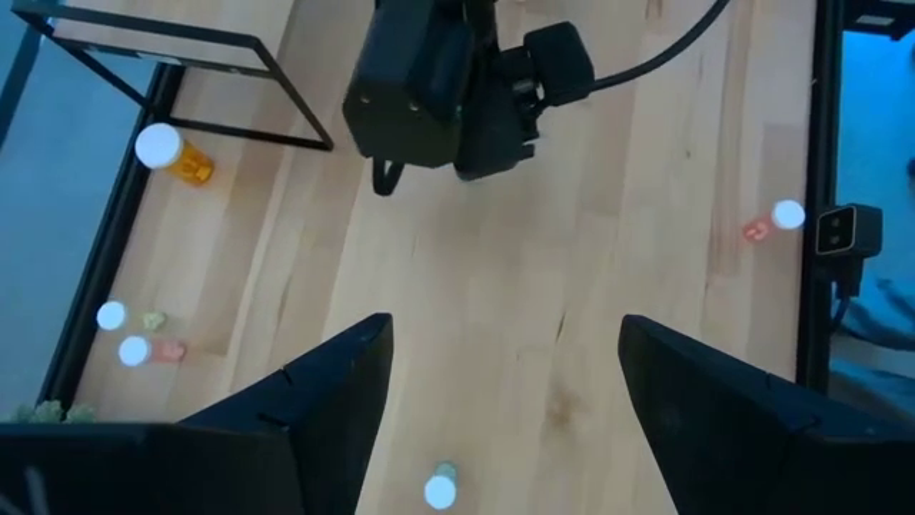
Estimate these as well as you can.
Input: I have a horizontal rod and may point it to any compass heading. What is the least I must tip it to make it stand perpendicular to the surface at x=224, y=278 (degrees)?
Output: 90
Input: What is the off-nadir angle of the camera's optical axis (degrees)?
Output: 13
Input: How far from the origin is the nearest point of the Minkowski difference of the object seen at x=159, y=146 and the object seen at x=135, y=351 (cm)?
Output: 16
